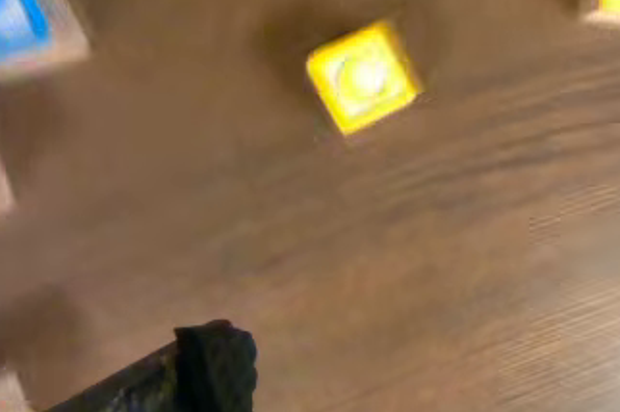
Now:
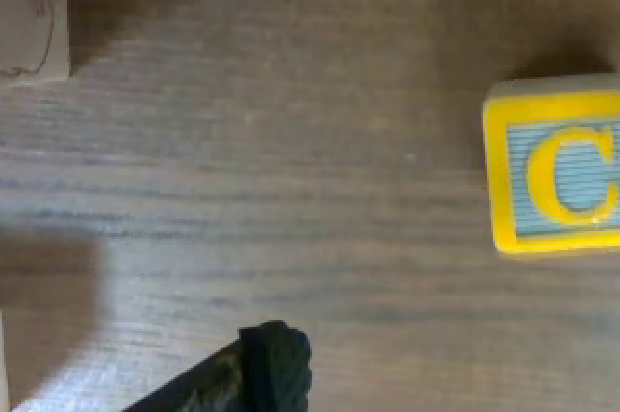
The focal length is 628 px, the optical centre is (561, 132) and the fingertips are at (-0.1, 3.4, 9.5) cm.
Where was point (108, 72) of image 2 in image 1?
[34, 181]
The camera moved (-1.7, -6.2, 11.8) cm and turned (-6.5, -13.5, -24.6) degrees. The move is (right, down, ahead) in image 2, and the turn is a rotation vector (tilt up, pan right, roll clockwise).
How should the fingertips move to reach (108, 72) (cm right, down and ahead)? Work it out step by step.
In image 1: (34, 181)
Lens distortion: small
Corrected for the turn = (34, 181) rotated by (6.5, 13.5, 24.6) degrees = (276, -57)
Shift in x = 276 - 108 = 168 px
Pixels from centre = 276 - 561 = -285 px
Depth = (focal length * move right - pixels from centre * move ahead) / shift = (628 * (-1.7) - (-285) * 11.8) / 168 = (-1067.6 - (-3363)) / 168 = 2295.4 / 168 = 13.7 cm
Right of the camera = (x - centre x) * depth / focal length = (108 - 561) * 13.7 / 628 = -9.9 cm
Down from the camera = (y - centre y) * depth / focal length = (72 - 132) * 13.7 / 628 = -1.3 cm
From the fingertips = (right, down, depth) - fingertips = (-9.9, -1.3, 13.7) - (-0.1, 3.4, 9.5) = (-9.8, -4.7, 4.2) cm
Between the fingers? no
